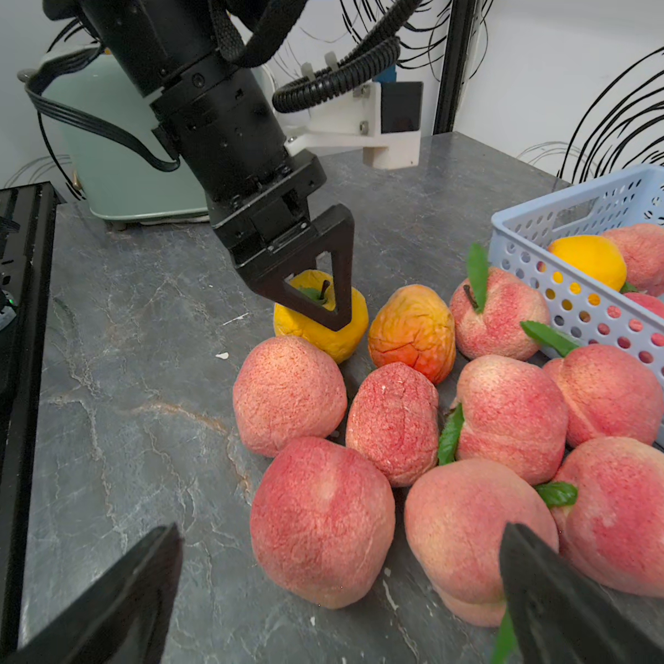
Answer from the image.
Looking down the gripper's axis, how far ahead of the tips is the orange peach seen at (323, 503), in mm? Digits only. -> 53
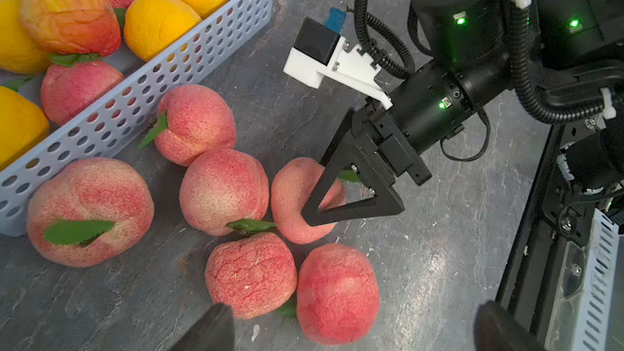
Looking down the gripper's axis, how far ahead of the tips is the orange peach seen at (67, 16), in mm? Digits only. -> 195
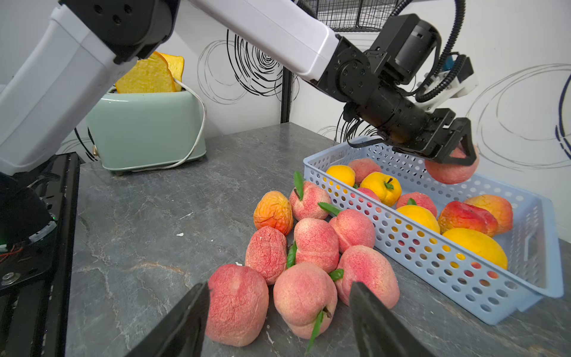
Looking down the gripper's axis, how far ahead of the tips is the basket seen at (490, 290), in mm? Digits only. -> 92
